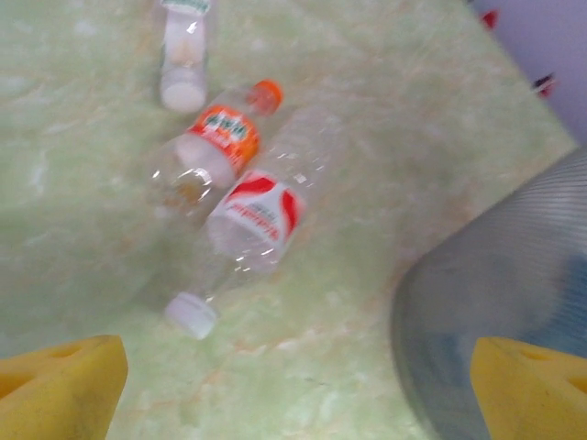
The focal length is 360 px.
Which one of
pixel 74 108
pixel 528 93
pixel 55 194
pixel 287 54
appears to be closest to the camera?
pixel 55 194

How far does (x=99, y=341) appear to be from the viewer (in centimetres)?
8.5

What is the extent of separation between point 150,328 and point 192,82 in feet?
0.683

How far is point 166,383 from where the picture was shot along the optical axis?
0.247 meters

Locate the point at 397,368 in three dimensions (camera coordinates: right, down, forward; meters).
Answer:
(0.088, 0.125, 0.303)

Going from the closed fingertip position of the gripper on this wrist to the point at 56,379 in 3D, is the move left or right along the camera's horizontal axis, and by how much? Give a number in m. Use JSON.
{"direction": "left", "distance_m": 0.047}

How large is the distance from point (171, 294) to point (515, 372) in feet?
0.801

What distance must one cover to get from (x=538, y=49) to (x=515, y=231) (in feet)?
1.974

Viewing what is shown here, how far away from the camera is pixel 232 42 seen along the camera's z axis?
0.418 m

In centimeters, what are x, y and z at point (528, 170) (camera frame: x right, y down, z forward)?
(32.4, -6.9, 49.2)

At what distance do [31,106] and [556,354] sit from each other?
38.3 cm

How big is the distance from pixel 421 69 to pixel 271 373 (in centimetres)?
46.2

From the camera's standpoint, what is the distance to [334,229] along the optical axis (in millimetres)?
348

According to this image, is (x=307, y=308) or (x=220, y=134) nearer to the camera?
(x=220, y=134)

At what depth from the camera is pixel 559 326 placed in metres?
0.191

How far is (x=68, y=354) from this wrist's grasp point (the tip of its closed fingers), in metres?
0.054

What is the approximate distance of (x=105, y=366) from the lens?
0.085 meters

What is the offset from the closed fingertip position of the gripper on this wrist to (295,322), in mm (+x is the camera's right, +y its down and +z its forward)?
(1, 54, 201)

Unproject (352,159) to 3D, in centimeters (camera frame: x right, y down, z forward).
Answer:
(6.5, -6.6, 39.6)

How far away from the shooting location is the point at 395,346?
31.1 centimetres

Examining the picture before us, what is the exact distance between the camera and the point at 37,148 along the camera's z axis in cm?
29.1

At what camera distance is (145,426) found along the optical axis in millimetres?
233

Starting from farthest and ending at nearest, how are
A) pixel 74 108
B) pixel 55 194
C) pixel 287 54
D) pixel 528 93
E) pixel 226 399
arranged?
pixel 528 93
pixel 287 54
pixel 74 108
pixel 55 194
pixel 226 399

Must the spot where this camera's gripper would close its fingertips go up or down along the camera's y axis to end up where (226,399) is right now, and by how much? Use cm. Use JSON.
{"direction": "down", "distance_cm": 9.8}

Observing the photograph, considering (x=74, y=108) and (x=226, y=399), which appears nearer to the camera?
(x=226, y=399)

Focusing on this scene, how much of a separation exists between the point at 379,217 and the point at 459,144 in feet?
0.614

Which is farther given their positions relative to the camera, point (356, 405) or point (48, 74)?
point (48, 74)
